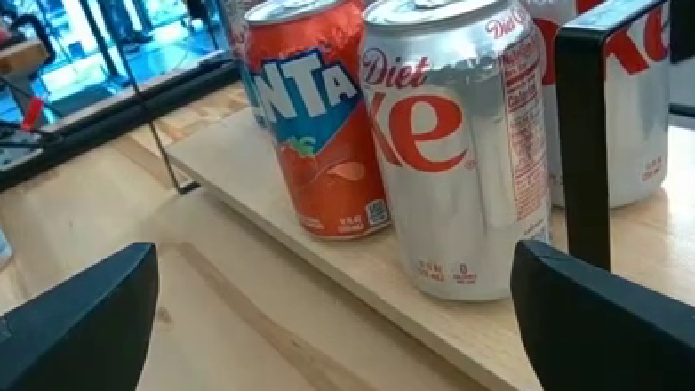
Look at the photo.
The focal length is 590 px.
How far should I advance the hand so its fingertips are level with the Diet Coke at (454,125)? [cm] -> 10.2 cm
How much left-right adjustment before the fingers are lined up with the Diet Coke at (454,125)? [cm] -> Right by 4.5 cm
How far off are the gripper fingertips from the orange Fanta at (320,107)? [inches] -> 6.7 in
